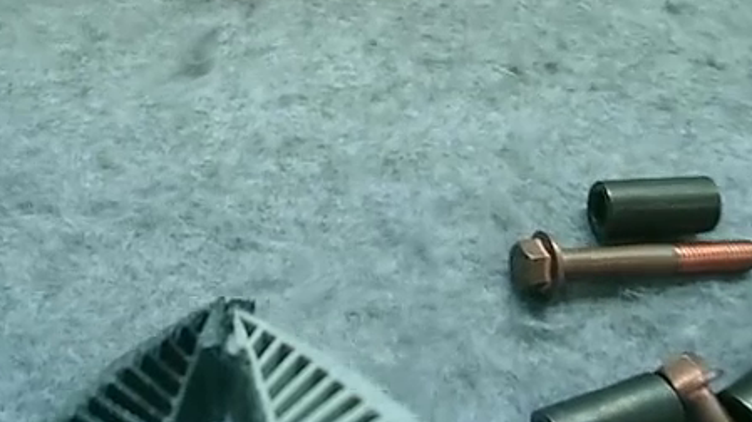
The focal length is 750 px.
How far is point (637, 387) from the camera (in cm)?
19.8
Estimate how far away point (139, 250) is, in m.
0.243
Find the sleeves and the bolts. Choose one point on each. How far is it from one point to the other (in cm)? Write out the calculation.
Sleeves: pixel (654, 208), depth ≈ 22.9 cm
Bolts: pixel (638, 257), depth ≈ 22.5 cm
Difference in the image plane ≈ 1.6 cm
Depth difference = 22.9 - 22.5 = 0.4 cm
Total distance = √(difference in the image plane² + depth difference²) = √(1.6² + 0.4²) = 1.6 cm
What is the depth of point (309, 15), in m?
0.301
